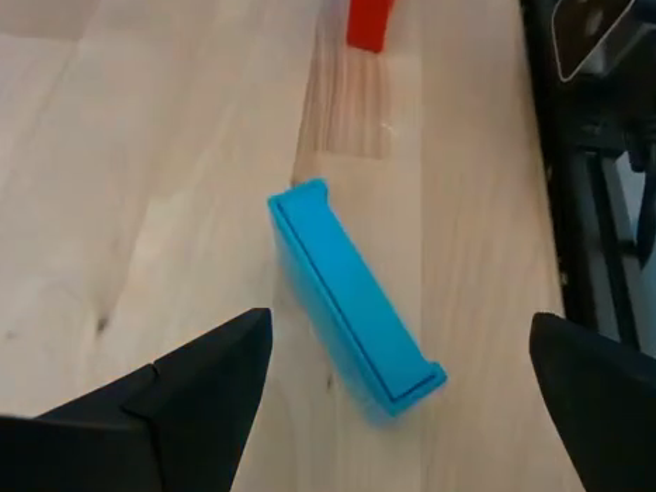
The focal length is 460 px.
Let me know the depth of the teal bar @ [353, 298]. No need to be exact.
About 11 cm.
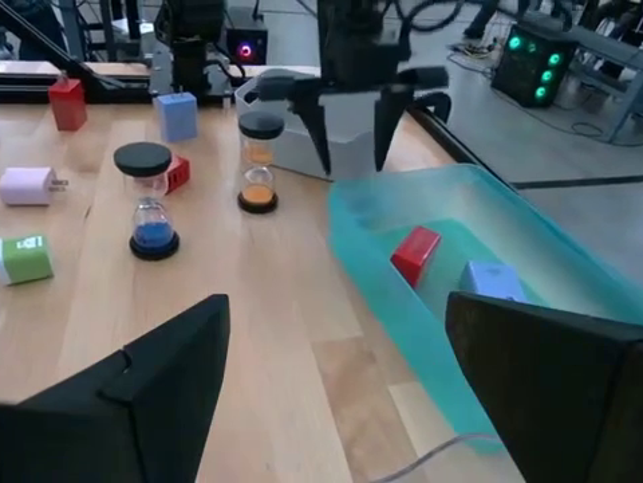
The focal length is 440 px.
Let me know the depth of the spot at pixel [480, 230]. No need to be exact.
About 49 cm.
